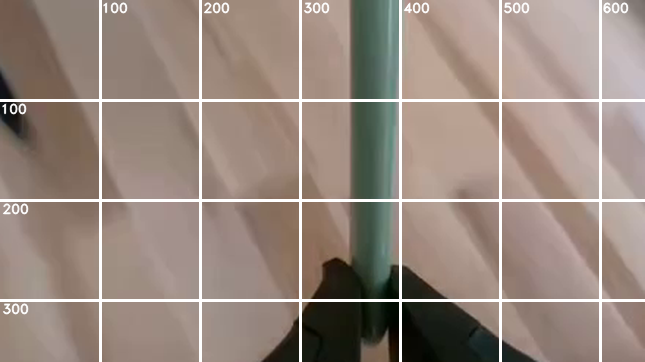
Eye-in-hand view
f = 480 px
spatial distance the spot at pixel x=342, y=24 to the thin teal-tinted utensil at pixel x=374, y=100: 0.18 m
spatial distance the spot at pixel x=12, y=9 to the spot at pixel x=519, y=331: 0.29 m
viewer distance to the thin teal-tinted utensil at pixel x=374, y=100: 0.09 m
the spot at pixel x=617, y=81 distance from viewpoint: 0.26 m
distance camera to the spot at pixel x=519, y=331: 0.21 m
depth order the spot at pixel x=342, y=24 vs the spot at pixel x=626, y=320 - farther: the spot at pixel x=342, y=24
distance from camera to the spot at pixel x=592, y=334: 0.21 m
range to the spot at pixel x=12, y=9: 0.25 m
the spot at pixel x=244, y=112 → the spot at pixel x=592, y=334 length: 0.20 m
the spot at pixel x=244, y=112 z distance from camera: 0.24 m
